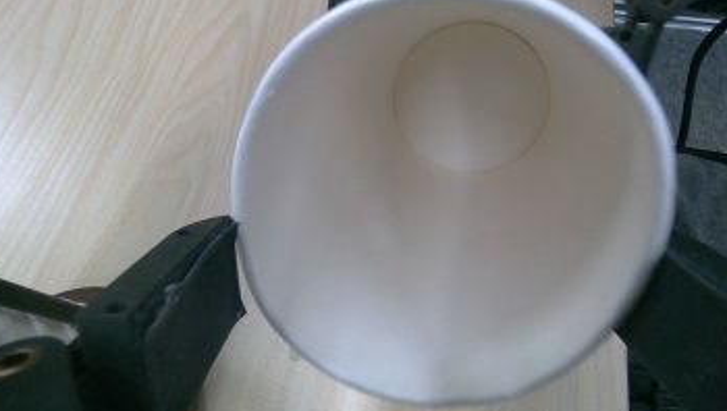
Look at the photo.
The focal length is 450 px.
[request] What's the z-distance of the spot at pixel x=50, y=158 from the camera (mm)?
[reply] About 264 mm.
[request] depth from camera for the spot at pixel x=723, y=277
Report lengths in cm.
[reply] About 6.1 cm.
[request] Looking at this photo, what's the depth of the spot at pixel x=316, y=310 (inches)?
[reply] About 3.8 in.
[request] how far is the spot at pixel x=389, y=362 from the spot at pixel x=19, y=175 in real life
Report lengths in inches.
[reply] About 10.4 in.
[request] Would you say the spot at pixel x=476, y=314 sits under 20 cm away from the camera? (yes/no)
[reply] Yes.
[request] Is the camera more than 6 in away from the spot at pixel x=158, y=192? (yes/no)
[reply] Yes.
